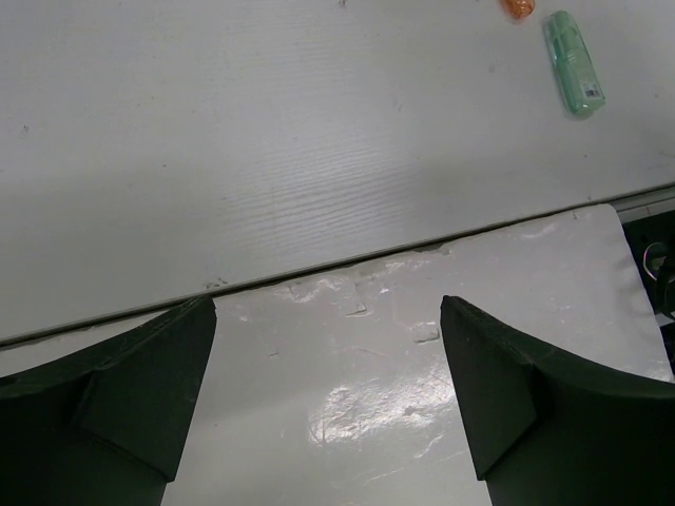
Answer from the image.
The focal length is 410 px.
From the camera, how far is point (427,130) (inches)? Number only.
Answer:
11.4
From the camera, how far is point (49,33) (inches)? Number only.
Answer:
9.8
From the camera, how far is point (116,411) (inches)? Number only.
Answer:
3.4
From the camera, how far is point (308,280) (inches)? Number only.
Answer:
9.9
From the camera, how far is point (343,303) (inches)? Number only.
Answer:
10.0
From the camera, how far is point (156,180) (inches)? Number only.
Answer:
9.7
